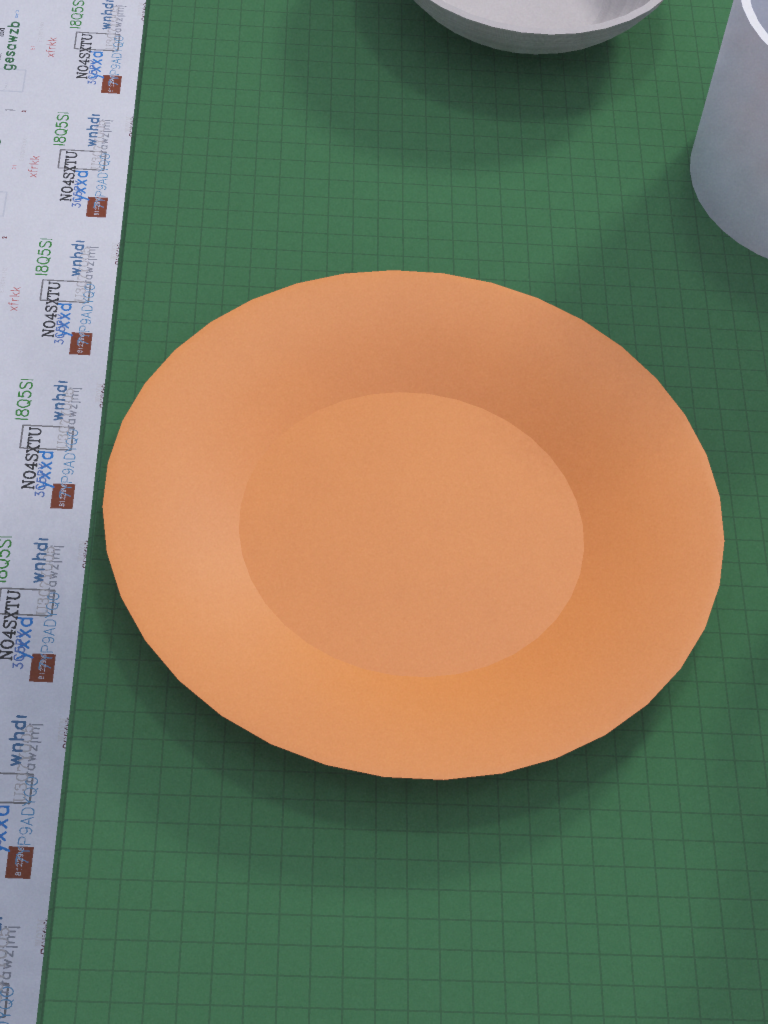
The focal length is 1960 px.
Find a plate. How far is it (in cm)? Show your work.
Pixel: (413, 524)
Opposite edges: (103, 505), (723, 544)
Span in the image = sqrt((723 - 103)^2 + (544 - 505)^2) = 621 px
Real span ≈ 18.6 cm
Depth = focal length * real span / span in the image = 1960 * 18.6 / 621 = 58.7 cm
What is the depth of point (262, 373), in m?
0.62
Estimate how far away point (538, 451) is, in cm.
62.0
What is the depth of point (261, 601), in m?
0.58
